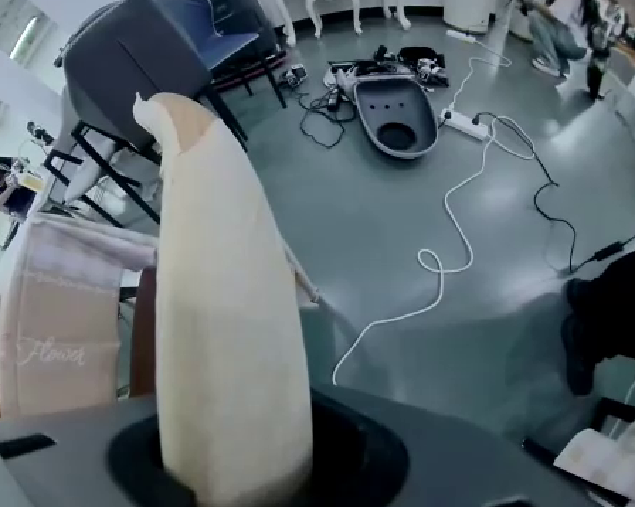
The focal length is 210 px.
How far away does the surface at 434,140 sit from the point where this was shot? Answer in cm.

Close to 77.5cm.

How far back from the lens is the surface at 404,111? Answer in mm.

Somewhere near 896mm.

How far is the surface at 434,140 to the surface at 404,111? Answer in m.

I get 0.243m.

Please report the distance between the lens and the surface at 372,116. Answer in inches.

35.8in, roughly.

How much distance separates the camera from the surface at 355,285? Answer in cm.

About 71.2cm from the camera.

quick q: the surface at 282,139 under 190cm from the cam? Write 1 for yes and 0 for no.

1

